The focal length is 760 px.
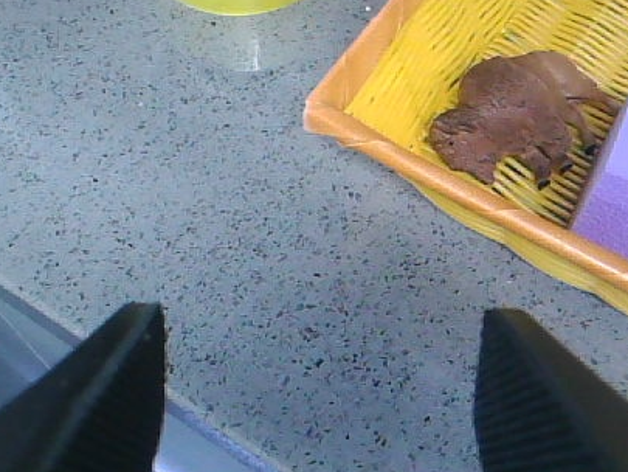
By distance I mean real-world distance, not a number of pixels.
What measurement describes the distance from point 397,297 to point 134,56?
0.19 meters

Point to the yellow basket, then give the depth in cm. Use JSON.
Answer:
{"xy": [484, 5], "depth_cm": 36.1}

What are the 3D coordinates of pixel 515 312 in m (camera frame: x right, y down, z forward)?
(0.029, 0.011, 0.109)

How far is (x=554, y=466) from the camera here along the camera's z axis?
0.269 feet

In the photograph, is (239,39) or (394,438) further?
(239,39)

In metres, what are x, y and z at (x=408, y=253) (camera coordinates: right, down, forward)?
(0.042, 0.008, 0.339)

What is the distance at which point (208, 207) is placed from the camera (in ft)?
1.15

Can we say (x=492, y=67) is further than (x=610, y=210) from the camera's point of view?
Yes

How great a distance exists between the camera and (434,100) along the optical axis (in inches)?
13.65

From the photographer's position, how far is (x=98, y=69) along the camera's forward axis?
1.269ft

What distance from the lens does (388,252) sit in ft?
1.11

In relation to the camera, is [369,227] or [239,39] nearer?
[369,227]

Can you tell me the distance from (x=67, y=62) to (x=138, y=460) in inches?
13.08

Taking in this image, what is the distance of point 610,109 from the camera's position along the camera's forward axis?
360mm

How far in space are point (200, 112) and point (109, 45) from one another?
6.5cm

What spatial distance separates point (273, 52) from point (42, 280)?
16.1cm

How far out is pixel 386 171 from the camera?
359 millimetres

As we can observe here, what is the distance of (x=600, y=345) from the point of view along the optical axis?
31.9cm
